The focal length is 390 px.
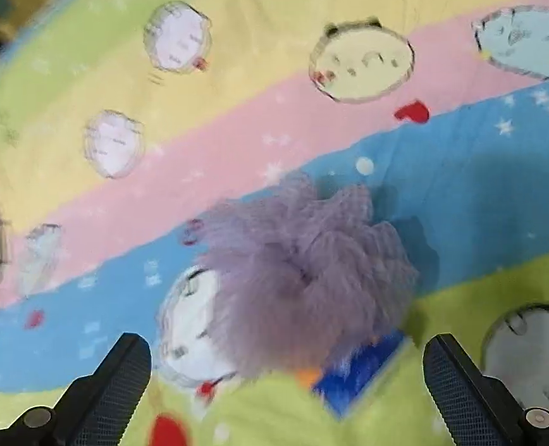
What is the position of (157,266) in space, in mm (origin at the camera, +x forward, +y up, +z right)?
(310, -36, -96)

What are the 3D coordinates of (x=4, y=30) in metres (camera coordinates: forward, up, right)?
(0.662, 0.448, -0.627)

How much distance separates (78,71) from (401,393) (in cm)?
43.8

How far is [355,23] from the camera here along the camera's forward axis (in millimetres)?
328

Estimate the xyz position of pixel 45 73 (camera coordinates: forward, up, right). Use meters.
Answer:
(0.387, 0.181, -0.277)

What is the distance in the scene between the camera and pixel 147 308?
0.29m

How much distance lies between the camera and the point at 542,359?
0.15 m

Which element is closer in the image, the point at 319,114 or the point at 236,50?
the point at 319,114

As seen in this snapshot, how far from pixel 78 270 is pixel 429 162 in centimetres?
34.6

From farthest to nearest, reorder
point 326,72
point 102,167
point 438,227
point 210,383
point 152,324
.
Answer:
point 102,167
point 326,72
point 152,324
point 210,383
point 438,227

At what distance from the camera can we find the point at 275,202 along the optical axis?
8.27 inches

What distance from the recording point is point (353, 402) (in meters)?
0.16

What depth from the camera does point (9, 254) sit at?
475 millimetres

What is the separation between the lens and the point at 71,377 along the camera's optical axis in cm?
29.9

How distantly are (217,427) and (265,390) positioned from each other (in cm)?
4.1

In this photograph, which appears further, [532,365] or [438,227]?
[438,227]

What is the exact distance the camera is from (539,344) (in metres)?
0.15

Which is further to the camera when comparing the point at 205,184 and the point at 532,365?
the point at 205,184

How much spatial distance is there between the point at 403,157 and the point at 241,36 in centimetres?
20.7

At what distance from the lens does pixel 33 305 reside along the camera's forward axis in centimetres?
38.6

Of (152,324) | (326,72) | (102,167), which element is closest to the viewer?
(152,324)

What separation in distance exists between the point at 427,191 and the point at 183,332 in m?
0.19

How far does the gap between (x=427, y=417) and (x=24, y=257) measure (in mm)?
503
